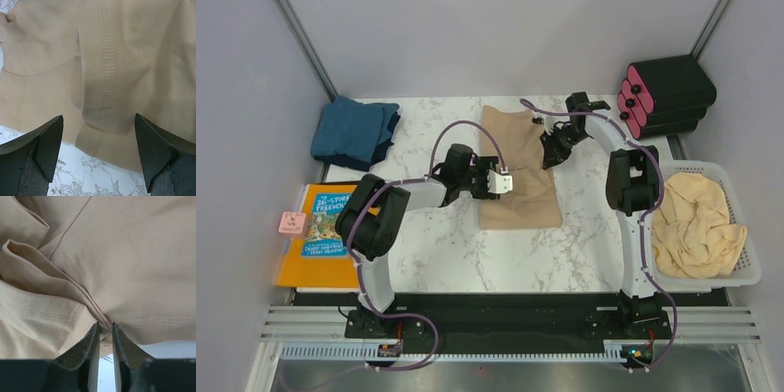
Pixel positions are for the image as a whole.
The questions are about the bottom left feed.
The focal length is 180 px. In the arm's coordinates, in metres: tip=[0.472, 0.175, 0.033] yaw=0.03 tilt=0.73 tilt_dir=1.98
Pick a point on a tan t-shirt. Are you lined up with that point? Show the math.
Tan t-shirt: pixel (154, 263)
Going straight down, the gripper lands at: (109, 325)
Gap right in the picture ≈ 0.037 m
Gap up in the picture ≈ 0.053 m
Picture right, in the arm's axes = (cos(yaw), sin(yaw)) = (cos(0.03), sin(0.03)) = (1.000, 0.030)
Picture up, in the arm's axes = (-sin(yaw), cos(yaw)) = (-0.030, 1.000)
Move = gap right × picture right + gap up × picture up = 0.037 × (1.000, 0.030) + 0.053 × (-0.030, 1.000) = (0.035, 0.054) m
New position = tip + move = (0.472, 0.175) + (0.035, 0.054) = (0.507, 0.229) m
Length of the move = √(0.035² + 0.054²) = 0.064 m
Lined up (within 0.02 m)? 0.064 ≥ 0.02, so no
